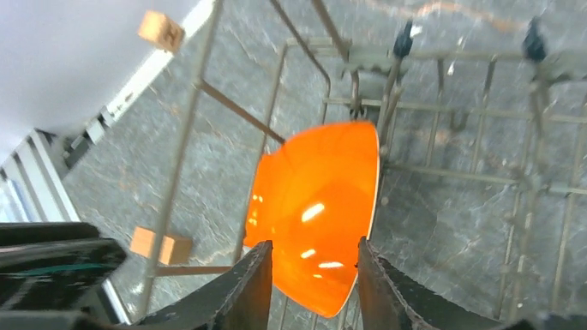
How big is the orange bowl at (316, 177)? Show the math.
Physical size ≈ 9.8 cm
Edge pixels: (293, 299), (329, 124)
Size in the image = sqrt((329 - 293)^2 + (299 - 124)^2) = 179 px
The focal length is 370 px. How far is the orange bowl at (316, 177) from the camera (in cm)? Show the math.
Depth = focal length * physical size / size in the image = 370 * 9.8 / 179 = 20.3 cm
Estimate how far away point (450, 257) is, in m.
0.28
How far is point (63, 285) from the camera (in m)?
0.15
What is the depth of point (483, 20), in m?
0.29
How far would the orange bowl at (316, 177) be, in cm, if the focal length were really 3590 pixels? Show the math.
Depth = focal length * physical size / size in the image = 3590 * 9.8 / 179 = 196.5 cm
